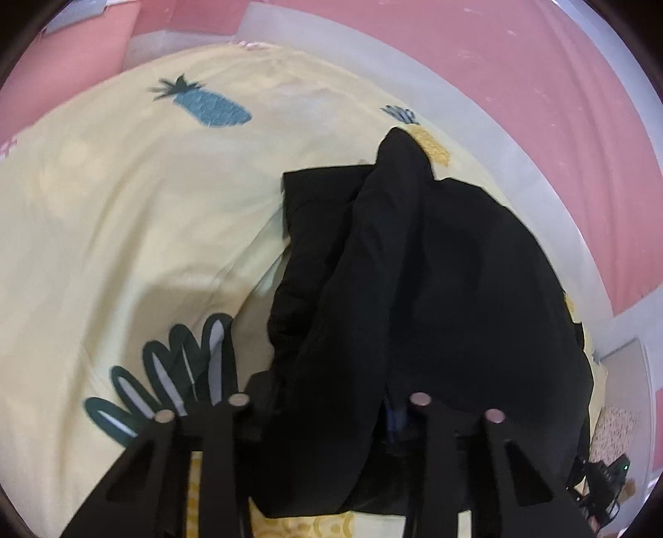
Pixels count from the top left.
How far off is the point at [166, 291] from whoever took this picture? Around 13.7 centimetres
The point at [536, 218] is how far from the large black garment at [435, 256]? It may not be in the frame, in which case answer "N/A". Around 62.9 centimetres
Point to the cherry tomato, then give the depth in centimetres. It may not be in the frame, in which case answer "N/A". N/A
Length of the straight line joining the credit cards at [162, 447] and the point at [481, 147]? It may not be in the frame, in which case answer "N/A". N/A
Between the pale yellow bedsheet at [124, 215] and the point at [271, 115], how far is it? It may not be in the frame, in which case answer "N/A". Around 23.4 centimetres
